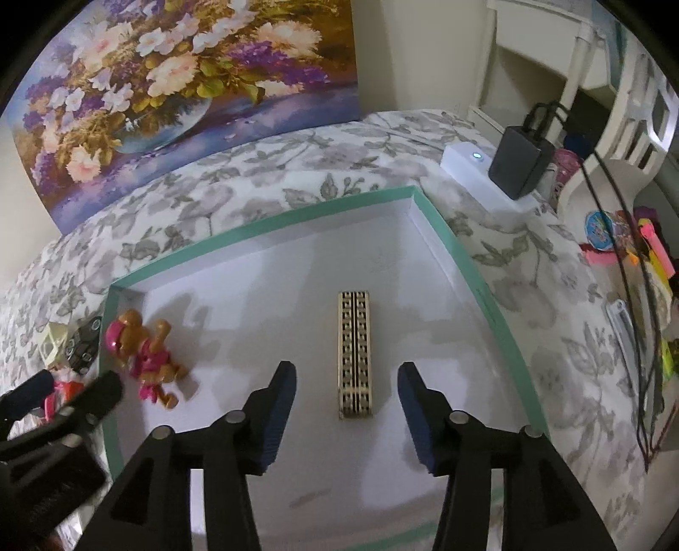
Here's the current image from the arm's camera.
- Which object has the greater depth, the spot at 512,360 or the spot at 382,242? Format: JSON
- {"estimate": "spot at 382,242"}
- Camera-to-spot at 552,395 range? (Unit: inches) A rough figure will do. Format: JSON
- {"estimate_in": 6}
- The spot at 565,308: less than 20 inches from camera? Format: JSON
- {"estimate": true}
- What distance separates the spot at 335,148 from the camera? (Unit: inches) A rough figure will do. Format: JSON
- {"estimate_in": 11}
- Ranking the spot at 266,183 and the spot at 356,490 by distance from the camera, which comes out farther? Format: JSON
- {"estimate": "spot at 266,183"}
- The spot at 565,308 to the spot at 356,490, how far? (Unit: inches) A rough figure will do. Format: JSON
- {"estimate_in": 9}
